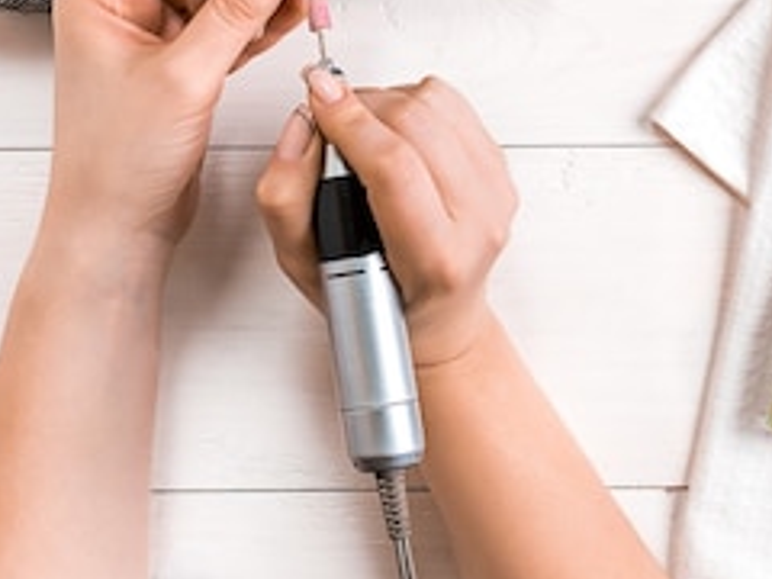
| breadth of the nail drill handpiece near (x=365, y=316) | 25mm. |
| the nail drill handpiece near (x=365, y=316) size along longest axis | 163mm. |
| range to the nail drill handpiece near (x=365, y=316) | 722mm. |
